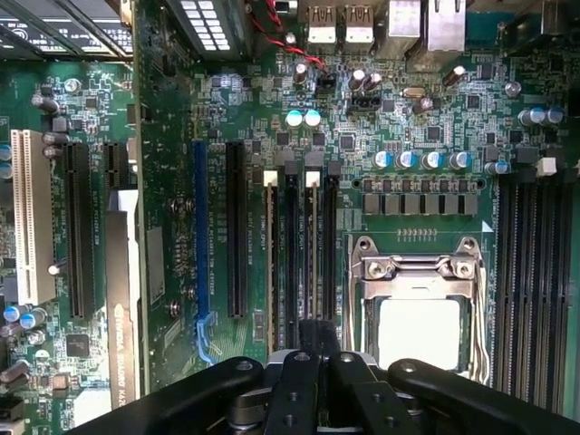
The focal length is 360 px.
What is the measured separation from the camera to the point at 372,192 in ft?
0.615

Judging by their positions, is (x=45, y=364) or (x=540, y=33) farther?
(x=45, y=364)

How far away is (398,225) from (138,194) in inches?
5.11

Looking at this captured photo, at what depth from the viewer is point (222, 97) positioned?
0.184m

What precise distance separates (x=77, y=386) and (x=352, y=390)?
0.173 metres

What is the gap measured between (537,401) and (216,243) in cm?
19.7

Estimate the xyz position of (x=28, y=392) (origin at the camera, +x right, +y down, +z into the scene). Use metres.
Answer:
(-0.141, 0.093, 0.191)

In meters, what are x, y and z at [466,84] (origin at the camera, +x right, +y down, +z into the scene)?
(0.093, -0.072, 0.186)

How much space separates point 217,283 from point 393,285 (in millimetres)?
93

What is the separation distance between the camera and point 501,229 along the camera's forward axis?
19.0 cm

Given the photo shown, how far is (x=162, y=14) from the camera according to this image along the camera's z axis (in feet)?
0.433

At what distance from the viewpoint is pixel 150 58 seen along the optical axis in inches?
4.80

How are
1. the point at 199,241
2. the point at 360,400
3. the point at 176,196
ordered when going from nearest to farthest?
the point at 360,400 → the point at 176,196 → the point at 199,241

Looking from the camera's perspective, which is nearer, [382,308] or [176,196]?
[176,196]

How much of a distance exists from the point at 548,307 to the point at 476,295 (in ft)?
0.142

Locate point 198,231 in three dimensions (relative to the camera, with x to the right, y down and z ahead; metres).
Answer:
(-0.046, 0.005, 0.182)

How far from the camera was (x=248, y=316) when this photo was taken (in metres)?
0.192

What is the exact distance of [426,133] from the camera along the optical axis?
0.613 ft

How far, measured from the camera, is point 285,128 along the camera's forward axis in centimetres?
18.5

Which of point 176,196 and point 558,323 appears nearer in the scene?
point 176,196

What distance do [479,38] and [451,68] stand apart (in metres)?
0.019

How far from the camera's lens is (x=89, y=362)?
191 mm

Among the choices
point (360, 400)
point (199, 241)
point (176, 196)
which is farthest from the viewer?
point (199, 241)
